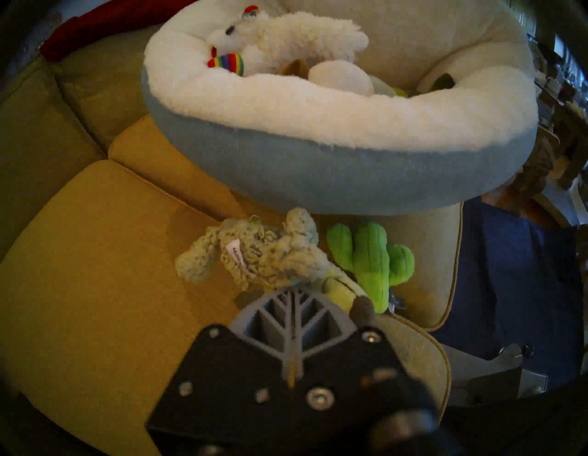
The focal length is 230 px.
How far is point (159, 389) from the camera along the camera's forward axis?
163 mm

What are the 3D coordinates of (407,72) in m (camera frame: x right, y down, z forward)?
(0.178, -0.239, 0.309)

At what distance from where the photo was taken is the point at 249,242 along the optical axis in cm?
13.1

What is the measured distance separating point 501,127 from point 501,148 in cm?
1.5

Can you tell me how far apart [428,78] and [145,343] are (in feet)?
1.621

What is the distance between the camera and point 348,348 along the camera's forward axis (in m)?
0.068

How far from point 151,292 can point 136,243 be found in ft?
0.257

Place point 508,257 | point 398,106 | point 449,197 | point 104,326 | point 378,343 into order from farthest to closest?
point 508,257, point 104,326, point 449,197, point 398,106, point 378,343

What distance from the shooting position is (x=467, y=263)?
3.266 ft

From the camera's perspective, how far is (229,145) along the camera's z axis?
0.141 meters

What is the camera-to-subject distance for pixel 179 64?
0.163 m

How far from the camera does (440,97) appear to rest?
14.0cm

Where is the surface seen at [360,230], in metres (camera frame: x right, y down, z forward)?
(0.081, 0.004, 0.265)

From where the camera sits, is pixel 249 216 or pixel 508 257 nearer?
pixel 249 216

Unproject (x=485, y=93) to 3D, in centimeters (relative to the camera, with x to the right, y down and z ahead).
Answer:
(15.3, -10.6, 14.2)

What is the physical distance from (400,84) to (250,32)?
10.69 inches

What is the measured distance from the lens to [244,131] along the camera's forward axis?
0.133 m

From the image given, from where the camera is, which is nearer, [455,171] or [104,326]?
[455,171]

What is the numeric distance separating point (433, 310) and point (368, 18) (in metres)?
0.395

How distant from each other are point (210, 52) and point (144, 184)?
0.815ft

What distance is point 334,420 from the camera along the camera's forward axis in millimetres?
44

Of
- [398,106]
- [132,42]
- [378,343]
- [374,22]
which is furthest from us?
[132,42]

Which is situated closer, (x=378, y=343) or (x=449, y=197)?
(x=378, y=343)
